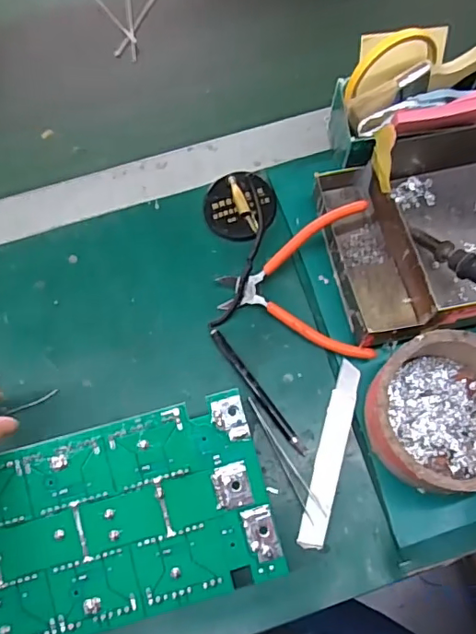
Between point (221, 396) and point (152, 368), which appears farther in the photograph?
point (152, 368)

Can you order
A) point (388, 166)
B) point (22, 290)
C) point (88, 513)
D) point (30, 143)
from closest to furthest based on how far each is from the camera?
point (88, 513)
point (388, 166)
point (22, 290)
point (30, 143)

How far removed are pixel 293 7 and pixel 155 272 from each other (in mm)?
373

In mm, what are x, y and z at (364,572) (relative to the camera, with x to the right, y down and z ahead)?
(101, 204, 404)

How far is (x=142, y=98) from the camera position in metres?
0.57

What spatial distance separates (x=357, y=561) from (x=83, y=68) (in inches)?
21.90

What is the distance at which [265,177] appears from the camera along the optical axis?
1.740 feet

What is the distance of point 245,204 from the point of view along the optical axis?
50.2 centimetres

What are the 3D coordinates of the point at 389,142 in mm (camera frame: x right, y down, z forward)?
(124, -142, 436)

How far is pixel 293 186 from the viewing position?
0.53 meters

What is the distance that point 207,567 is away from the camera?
0.37 m

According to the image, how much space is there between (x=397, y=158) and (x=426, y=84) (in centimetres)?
6.8

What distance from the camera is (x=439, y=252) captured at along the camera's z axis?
1.485 feet

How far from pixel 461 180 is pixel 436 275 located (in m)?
0.10

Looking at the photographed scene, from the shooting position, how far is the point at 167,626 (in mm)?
392

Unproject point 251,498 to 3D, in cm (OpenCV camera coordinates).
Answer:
(1.0, 13.4, 38.2)

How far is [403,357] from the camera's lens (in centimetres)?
41.0

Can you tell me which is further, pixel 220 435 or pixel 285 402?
pixel 285 402

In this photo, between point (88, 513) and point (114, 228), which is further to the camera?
point (114, 228)

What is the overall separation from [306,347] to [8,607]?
30.3cm

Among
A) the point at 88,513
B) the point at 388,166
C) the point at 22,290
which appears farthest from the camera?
the point at 22,290

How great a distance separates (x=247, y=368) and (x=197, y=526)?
0.469ft

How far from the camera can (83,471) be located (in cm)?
38.4
